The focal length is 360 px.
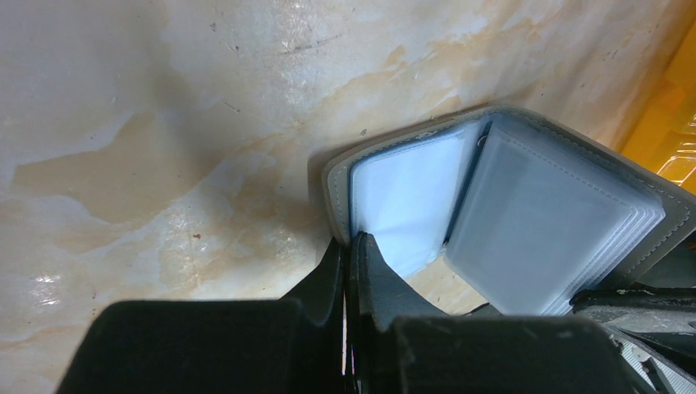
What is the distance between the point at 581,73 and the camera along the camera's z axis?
6.59 inches

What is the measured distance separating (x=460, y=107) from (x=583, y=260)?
0.247 ft

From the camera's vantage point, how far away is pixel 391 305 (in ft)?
0.260

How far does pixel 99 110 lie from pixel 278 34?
0.043 meters

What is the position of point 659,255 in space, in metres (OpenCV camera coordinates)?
(0.110, 0.021, 0.126)

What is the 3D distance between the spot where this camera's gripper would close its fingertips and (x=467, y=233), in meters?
0.063

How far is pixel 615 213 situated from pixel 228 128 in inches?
4.99

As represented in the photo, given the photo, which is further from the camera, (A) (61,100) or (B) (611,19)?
(B) (611,19)

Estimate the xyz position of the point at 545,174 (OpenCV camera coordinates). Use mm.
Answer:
(73, -9, 134)

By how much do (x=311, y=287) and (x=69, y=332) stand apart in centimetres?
8.4

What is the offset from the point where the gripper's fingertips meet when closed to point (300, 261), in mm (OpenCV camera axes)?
(-22, 8, 0)

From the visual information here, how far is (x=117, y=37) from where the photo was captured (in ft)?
0.224

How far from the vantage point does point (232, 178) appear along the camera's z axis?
0.104m

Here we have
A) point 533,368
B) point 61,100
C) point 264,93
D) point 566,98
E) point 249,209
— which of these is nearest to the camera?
point 533,368

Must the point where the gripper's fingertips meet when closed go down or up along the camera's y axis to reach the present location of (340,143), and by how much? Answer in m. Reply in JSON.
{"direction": "up", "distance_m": 0.037}

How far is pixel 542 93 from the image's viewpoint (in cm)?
16.1

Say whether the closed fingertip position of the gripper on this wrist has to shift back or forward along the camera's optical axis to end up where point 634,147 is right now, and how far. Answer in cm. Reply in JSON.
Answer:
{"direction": "forward", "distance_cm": 9.1}

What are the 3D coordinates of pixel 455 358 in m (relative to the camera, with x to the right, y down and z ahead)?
(0.009, 0.014, 0.031)

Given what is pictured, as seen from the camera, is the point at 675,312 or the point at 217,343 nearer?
the point at 217,343

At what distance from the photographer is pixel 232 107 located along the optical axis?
0.090 meters

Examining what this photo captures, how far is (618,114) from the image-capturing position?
222 mm

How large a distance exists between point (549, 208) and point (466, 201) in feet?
0.132

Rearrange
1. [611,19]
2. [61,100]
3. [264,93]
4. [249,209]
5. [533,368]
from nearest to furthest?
[533,368], [61,100], [264,93], [249,209], [611,19]

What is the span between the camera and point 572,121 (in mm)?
196

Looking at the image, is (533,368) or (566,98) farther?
(566,98)

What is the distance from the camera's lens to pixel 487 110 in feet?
0.472
